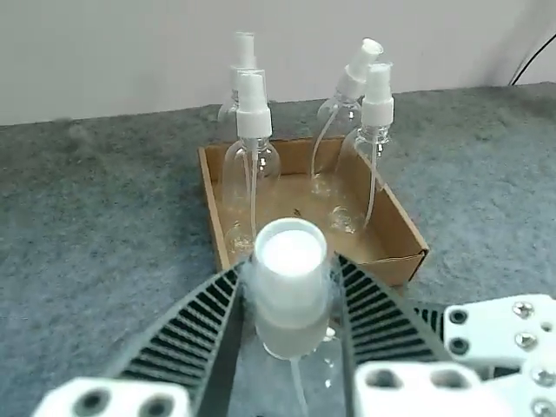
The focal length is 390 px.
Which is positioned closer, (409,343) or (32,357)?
(409,343)

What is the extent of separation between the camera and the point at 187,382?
82 mm

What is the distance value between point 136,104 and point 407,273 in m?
0.350

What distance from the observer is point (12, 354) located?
0.236 meters

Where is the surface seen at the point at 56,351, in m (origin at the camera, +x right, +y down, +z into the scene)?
(-0.135, 0.088, 0.240)

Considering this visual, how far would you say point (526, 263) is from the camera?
1.064ft

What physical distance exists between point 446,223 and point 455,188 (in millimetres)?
54

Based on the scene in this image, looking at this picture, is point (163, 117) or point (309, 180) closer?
point (309, 180)

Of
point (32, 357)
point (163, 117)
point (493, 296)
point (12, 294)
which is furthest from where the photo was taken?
point (163, 117)

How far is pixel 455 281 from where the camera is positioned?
0.305 m

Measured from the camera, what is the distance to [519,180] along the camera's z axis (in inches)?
15.92

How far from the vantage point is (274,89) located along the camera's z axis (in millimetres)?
514

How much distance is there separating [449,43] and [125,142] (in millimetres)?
464

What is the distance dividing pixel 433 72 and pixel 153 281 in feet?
1.676

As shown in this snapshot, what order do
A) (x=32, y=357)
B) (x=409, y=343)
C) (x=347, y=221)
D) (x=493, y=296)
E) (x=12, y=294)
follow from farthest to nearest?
(x=347, y=221), (x=493, y=296), (x=12, y=294), (x=32, y=357), (x=409, y=343)

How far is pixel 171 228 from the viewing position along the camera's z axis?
1.039 ft

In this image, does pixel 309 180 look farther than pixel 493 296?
Yes

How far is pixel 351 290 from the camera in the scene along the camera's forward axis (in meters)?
0.102

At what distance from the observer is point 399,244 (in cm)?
31.0

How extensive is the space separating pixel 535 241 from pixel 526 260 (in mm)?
28

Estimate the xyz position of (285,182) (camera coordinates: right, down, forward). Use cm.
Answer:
(0.7, -2.4, 37.9)

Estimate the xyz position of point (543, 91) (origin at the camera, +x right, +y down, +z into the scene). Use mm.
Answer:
(375, -163, 555)

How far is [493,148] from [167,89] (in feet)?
1.240
